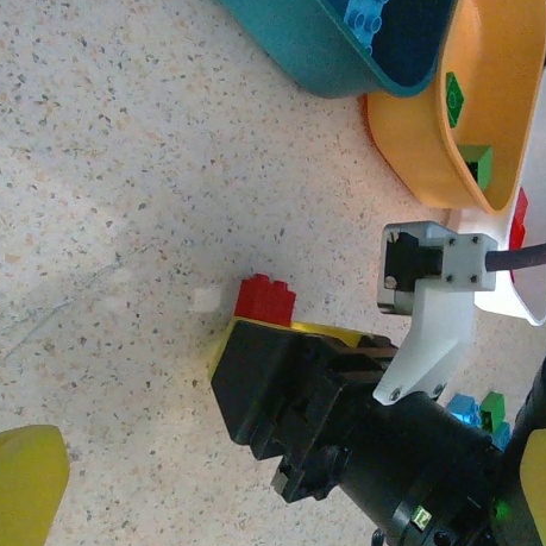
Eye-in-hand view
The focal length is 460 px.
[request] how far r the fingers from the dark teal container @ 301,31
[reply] about 0.21 m
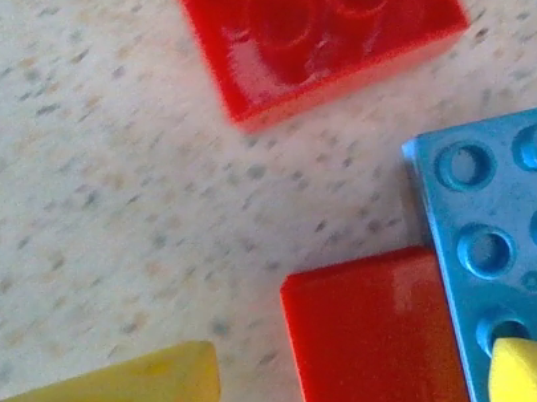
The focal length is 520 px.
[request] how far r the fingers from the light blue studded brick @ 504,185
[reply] about 0.04 m
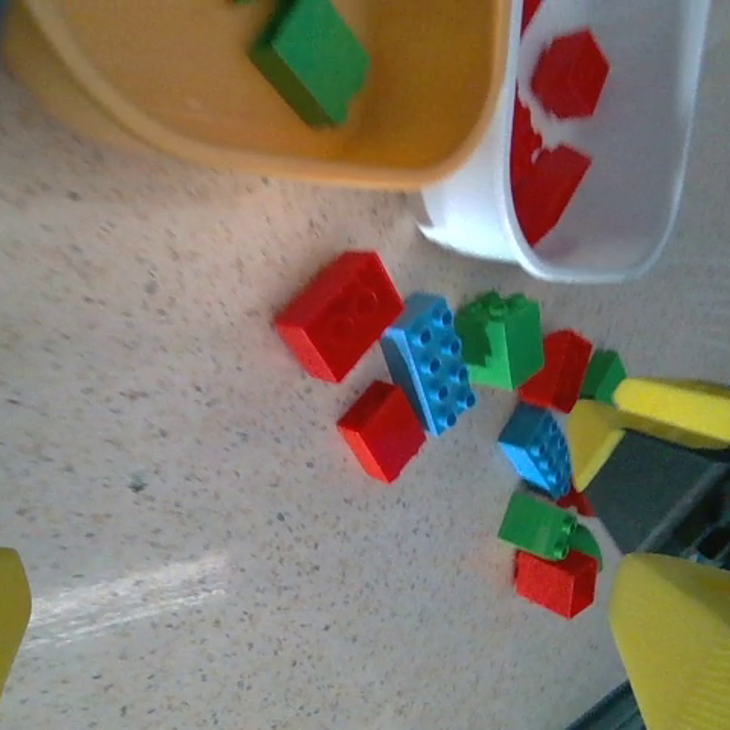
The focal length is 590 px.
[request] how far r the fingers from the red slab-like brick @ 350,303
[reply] about 0.16 m
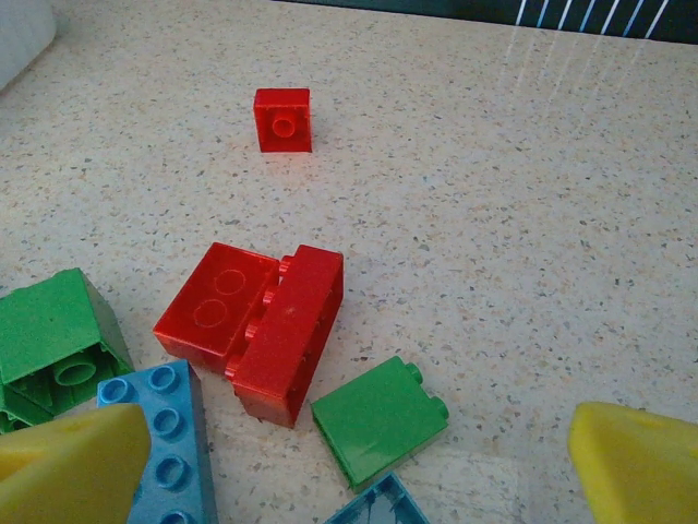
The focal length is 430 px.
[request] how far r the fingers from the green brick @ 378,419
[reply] about 0.06 m
